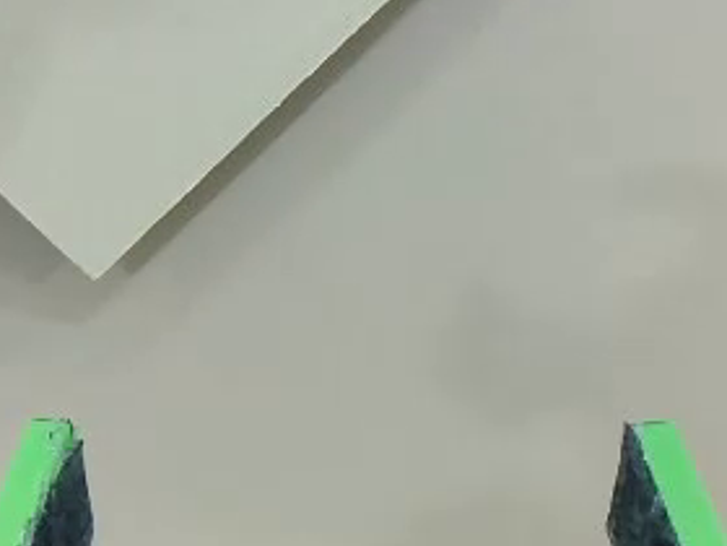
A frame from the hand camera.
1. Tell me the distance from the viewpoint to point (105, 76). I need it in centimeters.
about 34.0cm
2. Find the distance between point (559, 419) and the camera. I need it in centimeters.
about 43.1cm
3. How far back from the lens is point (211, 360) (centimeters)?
about 40.7cm
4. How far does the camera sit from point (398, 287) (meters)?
about 0.420m
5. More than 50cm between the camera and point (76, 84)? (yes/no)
no
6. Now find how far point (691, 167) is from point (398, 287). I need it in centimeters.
about 16.1cm
